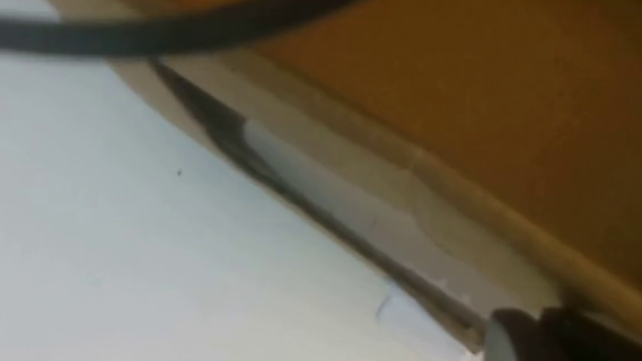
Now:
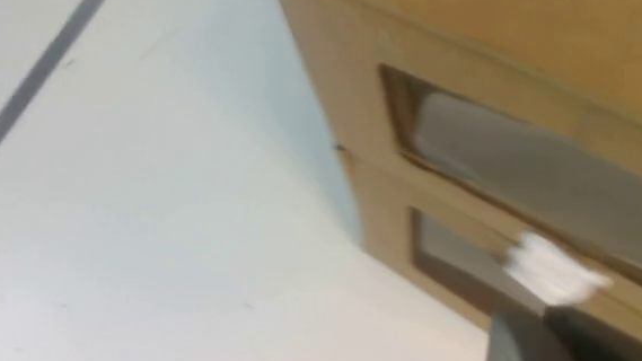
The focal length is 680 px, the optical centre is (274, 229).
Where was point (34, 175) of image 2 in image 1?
out of view
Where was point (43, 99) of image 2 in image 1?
out of view
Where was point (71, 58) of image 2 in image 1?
out of view
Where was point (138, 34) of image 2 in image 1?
out of view
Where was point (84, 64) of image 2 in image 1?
out of view
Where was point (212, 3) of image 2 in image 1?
out of view
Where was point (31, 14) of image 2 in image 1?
out of view
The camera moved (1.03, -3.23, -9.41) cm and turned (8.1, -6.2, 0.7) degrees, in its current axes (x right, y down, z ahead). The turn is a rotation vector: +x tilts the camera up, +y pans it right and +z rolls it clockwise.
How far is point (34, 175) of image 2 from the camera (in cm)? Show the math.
In image 1: out of view, so can't triangulate
Depth by eye ~ 66.9 cm
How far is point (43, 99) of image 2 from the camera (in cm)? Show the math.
In image 1: out of view, so can't triangulate
Depth by eye ~ 71.6 cm
